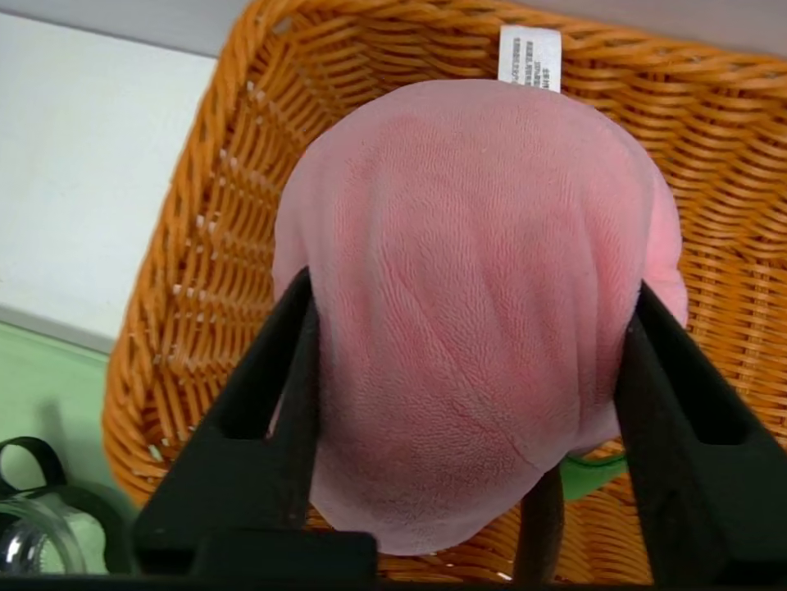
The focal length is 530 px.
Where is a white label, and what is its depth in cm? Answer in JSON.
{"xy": [529, 46], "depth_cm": 17.9}
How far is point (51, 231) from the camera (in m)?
0.289
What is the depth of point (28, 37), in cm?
31.2
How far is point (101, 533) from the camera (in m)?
0.230
